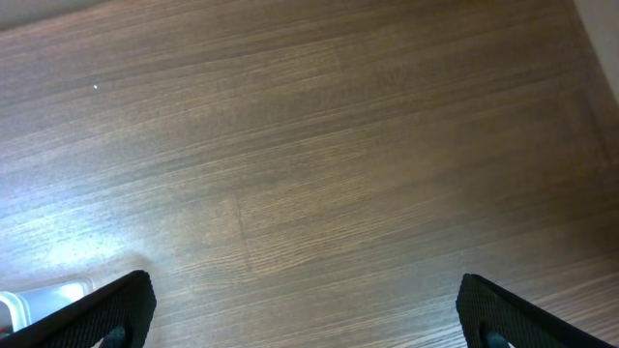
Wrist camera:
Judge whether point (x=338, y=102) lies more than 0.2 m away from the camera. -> Yes.
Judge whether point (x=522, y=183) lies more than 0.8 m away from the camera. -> No.
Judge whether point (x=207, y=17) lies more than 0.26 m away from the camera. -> Yes.
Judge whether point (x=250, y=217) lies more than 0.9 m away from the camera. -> No.
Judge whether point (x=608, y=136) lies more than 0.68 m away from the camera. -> No.
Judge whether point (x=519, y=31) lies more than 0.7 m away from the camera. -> No.
